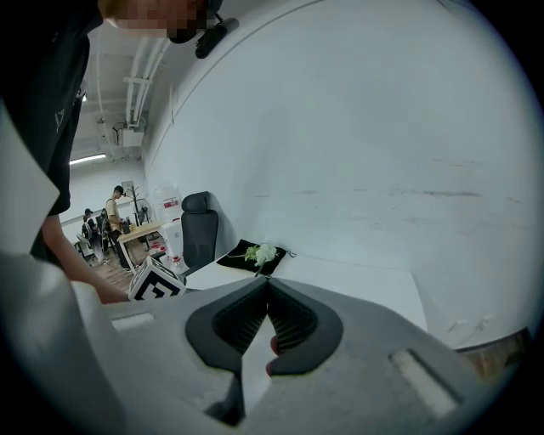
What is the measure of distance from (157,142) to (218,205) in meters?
2.20

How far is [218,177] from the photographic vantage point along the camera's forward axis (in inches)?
33.51

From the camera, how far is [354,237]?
455mm

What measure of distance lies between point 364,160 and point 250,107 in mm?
610

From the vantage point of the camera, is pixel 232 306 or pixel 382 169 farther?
pixel 382 169

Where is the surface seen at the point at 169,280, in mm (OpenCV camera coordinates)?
(-143, 94, 146)

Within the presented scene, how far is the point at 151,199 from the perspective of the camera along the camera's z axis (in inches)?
111.06

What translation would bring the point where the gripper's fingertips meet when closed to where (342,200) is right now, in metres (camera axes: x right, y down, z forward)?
(0.287, -0.113, 0.344)

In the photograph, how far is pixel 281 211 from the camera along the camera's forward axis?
0.62m

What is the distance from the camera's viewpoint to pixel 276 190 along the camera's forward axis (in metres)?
0.61

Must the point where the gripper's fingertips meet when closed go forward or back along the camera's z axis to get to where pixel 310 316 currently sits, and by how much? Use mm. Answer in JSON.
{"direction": "back", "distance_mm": 48}

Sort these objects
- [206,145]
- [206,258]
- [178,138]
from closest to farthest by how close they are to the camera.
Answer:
1. [206,145]
2. [206,258]
3. [178,138]

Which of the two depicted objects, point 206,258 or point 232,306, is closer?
point 232,306

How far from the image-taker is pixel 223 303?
0.214ft

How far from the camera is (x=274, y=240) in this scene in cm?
69.5

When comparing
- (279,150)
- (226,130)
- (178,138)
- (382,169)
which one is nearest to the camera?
(382,169)

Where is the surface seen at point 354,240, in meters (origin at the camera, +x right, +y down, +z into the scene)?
(0.345, 0.097, 0.454)

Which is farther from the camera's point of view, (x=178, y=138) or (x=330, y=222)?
(x=178, y=138)

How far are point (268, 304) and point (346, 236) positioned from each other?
1.610ft

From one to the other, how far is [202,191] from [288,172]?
0.82 metres

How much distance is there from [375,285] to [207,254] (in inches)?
40.78

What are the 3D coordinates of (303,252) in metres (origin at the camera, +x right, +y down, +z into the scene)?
(0.173, 0.182, 0.608)

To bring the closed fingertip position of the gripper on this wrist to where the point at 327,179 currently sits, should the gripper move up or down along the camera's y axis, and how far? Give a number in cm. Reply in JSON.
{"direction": "up", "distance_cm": 19.4}

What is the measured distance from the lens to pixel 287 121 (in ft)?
1.58

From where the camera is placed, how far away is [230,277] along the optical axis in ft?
1.71

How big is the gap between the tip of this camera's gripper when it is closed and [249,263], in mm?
506

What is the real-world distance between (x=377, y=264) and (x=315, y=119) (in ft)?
2.08
